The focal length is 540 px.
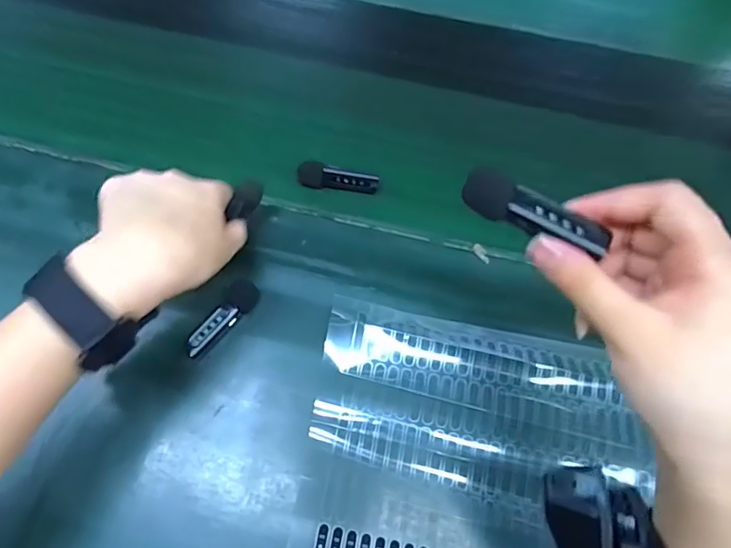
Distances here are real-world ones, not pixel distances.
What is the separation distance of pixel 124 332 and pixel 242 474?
5.44 inches

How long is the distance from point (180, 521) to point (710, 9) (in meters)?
0.910

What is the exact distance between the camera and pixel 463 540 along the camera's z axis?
1.114 ft

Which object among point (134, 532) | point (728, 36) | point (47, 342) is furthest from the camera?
point (728, 36)

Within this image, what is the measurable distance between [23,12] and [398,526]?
85.5 cm

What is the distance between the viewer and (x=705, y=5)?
0.798m

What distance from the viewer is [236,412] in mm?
356

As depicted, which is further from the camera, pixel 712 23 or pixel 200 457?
pixel 712 23

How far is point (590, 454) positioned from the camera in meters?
0.353

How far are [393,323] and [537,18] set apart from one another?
79.2cm

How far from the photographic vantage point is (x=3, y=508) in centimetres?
31.8

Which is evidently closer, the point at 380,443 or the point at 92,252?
the point at 92,252

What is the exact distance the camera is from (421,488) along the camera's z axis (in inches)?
13.73

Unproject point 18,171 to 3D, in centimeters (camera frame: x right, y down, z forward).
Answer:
(-27.4, -8.1, 40.6)

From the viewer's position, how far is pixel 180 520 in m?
0.330

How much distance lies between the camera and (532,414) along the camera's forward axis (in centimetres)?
36.1

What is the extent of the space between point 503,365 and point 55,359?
10.64 inches

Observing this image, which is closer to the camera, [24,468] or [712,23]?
[24,468]

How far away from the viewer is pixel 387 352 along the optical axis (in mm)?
367

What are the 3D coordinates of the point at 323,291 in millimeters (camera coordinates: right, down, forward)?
(-30, 13, 384)

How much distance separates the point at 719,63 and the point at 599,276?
0.774 meters

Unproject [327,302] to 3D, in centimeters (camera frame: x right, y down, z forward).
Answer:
(-2.7, 2.0, 37.9)

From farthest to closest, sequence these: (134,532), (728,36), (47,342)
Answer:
(728,36)
(134,532)
(47,342)
